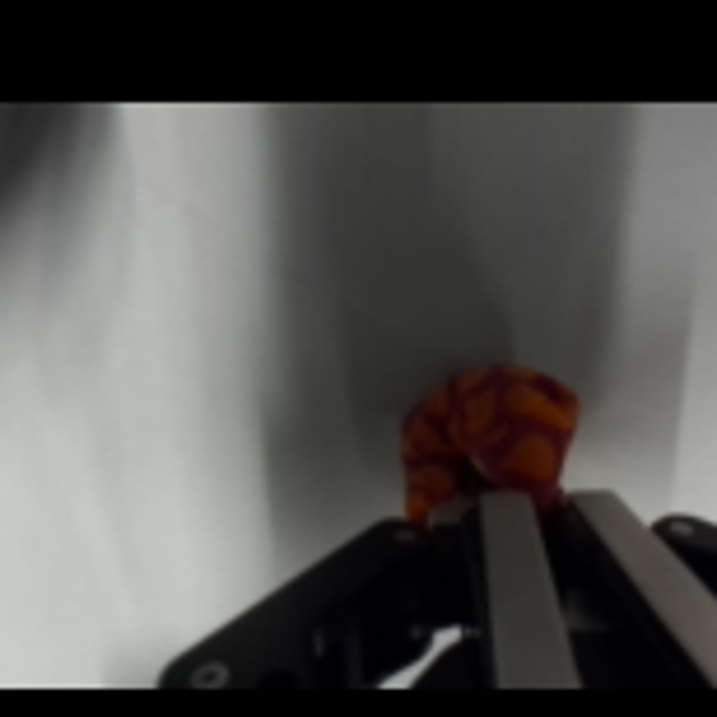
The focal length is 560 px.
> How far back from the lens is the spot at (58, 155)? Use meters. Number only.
0.170
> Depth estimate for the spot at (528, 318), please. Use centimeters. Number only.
17.8
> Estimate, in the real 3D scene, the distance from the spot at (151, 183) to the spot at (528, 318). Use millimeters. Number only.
120
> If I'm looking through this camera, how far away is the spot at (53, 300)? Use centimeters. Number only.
17.7
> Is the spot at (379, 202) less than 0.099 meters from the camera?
No.
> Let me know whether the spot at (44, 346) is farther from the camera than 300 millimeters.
No.
